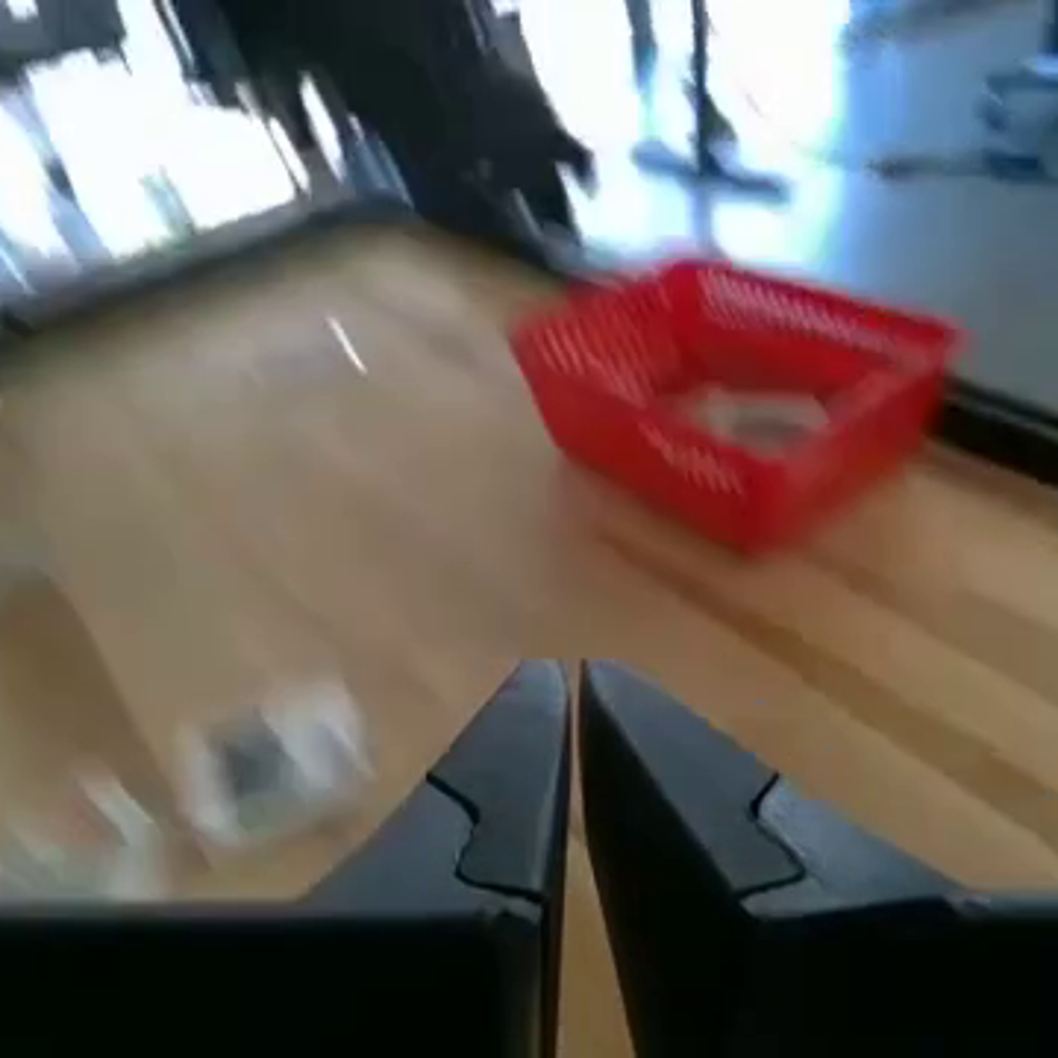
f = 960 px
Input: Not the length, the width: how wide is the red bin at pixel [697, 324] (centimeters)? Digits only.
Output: 16.5
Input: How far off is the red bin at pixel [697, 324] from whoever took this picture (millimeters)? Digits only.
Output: 448
